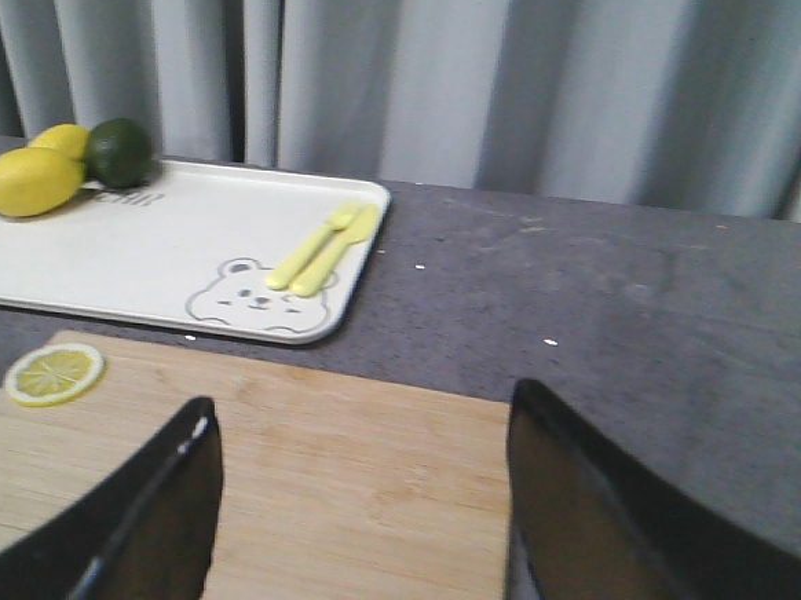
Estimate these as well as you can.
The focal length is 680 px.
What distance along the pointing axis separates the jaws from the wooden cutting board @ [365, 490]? Around 20.6 centimetres
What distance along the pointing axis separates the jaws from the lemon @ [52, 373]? Around 28.7 centimetres
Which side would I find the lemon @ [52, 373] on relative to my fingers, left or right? Left
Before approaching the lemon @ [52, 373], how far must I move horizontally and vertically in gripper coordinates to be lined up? Left 20.1 centimetres, down 15.6 centimetres
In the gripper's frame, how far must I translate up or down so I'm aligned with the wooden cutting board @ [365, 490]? Down 18.1 centimetres
